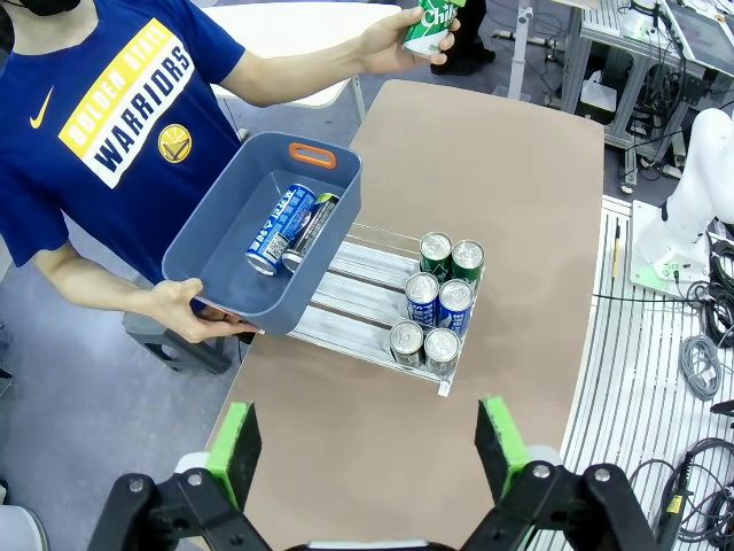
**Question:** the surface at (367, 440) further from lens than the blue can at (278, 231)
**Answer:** Yes.

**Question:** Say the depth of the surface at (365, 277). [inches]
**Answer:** About 31.1 inches.

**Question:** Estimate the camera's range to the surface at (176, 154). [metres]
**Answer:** About 0.594 metres.

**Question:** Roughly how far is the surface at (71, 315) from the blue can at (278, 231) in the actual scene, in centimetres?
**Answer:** About 212.7 centimetres.

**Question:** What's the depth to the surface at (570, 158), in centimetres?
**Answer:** About 85.7 centimetres.

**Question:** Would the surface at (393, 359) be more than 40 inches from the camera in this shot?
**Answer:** No.

